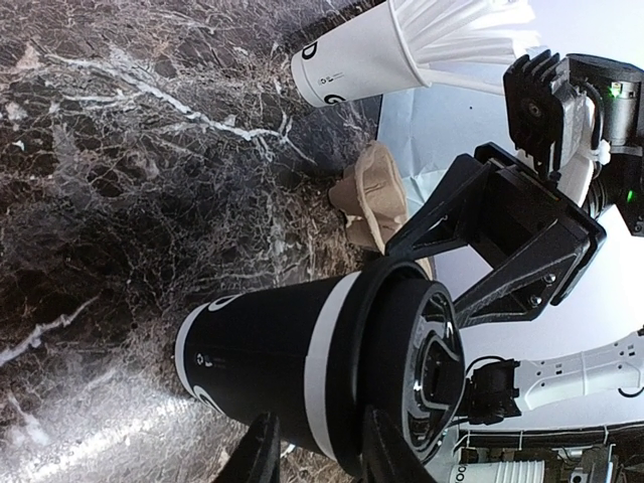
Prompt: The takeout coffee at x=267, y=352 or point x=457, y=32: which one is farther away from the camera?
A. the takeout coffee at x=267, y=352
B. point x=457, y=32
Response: B.

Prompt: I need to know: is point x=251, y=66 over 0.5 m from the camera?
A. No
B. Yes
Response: A.

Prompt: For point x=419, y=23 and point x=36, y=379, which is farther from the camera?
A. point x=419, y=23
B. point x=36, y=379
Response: A.

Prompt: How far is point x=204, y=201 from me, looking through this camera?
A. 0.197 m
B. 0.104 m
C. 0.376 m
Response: A.

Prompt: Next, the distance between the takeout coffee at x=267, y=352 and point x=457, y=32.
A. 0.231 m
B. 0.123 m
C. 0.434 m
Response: A.

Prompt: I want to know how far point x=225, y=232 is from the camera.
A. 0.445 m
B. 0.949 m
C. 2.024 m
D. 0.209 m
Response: D.

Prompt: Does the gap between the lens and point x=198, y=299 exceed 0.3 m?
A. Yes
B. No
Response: B.

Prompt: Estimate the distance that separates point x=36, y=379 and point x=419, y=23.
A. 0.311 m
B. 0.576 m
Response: A.

